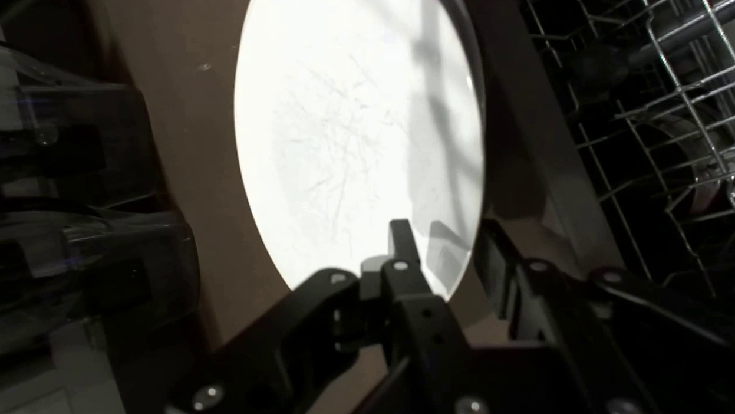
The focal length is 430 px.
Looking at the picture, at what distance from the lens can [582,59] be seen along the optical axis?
1.260 feet

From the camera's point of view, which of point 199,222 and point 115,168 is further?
point 115,168

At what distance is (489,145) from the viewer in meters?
0.193

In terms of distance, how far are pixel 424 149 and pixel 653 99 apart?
33.9 cm

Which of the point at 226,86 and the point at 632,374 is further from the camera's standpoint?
the point at 226,86

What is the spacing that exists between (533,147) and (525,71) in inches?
1.57

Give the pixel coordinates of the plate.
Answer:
(347, 125)

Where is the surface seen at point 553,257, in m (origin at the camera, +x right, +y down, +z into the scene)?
(0.079, 0.021, 0.183)

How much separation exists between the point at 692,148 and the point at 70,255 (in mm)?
639

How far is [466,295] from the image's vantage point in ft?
0.716

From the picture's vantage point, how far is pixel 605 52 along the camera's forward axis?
39.3 centimetres

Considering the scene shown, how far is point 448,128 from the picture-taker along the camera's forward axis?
16.3cm

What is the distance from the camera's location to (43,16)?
65.3cm

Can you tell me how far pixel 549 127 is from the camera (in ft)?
0.642

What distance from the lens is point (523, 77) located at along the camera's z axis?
195mm

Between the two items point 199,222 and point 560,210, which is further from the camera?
point 199,222

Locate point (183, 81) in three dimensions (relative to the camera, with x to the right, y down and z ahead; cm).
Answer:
(-18.9, -13.0, 44.6)

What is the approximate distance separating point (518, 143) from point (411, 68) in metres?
0.056
